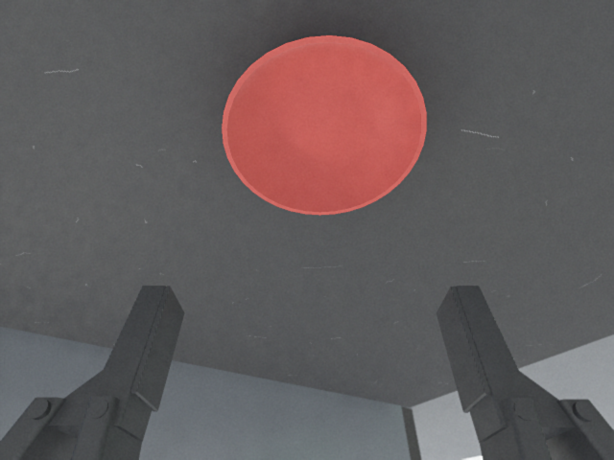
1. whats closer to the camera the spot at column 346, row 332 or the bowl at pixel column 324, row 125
The bowl at pixel column 324, row 125
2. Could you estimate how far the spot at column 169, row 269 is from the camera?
36.4 cm
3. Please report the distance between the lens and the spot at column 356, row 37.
19.8 cm
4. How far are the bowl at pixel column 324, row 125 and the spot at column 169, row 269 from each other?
23.3 cm
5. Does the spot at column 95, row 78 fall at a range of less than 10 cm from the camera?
No
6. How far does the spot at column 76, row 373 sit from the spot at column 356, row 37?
56.9 cm
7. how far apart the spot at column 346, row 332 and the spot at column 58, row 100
39.8 cm
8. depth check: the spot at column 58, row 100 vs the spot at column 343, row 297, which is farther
The spot at column 343, row 297
